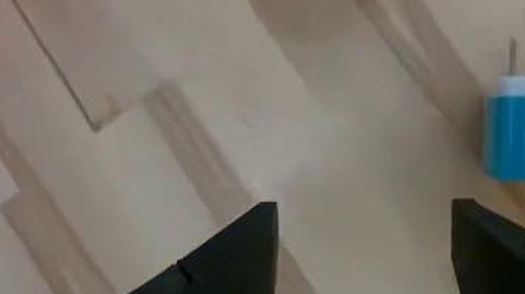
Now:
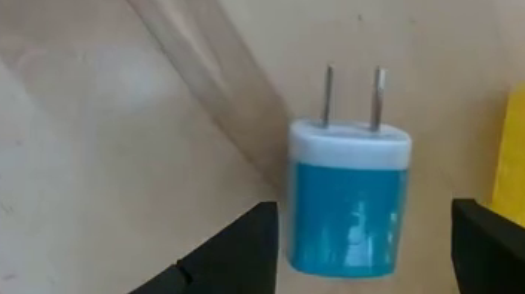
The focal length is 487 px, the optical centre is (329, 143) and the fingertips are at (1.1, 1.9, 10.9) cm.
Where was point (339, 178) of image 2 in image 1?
out of view
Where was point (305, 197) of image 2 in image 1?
[501, 121]
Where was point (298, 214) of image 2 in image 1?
[496, 134]
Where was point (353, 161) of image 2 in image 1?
out of view
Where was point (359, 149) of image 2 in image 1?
out of view
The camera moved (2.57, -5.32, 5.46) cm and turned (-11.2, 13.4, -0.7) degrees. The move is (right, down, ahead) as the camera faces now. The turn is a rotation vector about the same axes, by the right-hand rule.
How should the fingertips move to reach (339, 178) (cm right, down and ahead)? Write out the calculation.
In image 1: out of view, so can't triangulate
Depth by eye ≈ 11.8 cm
Right of the camera = (x - centre x) × depth / focal length = (339 - 329) × 11.8 / 487 = 0.2 cm
Down from the camera = (y - centre y) × depth / focal length = (178 - 143) × 11.8 / 487 = 0.8 cm
Offset = (right, down, depth) - fingertips = (0.2, 0.8, 11.8) - (1.1, 1.9, 10.9) = (-0.9, -1.1, 0.9) cm
Between the fingers? maybe
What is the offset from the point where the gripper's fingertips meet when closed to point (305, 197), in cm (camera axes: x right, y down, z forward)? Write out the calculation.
In image 1: (501, 121)
Lens distortion: small
With the camera's turn undone = (501, 121) rotated by (11.2, -13.4, 0.7) degrees = (384, 28)
Parallax in y = 28 - 197 = -169 px
Pixels from centre = 28 - 143 = -115 px
Depth = (focal length × move down - pixels from centre × move ahead) / parallax = (487 × (-5.32) - (-115) × 5.46) / (-169) = (-2590.84 - (-627.9)) / (-169) = -1962.94 / (-169) = 11.6 cm
Right of the camera = (x - centre x) × depth / focal length = (305 - 329) × 11.6 / 487 = -0.6 cm
Down from the camera = (y - centre y) × depth / focal length = (197 - 143) × 11.6 / 487 = 1.3 cm
Offset = (right, down, depth) - fingertips = (-0.6, 1.3, 11.6) - (1.1, 1.9, 10.9) = (-1.7, -0.6, 0.7) cm
Between the fingers? maybe
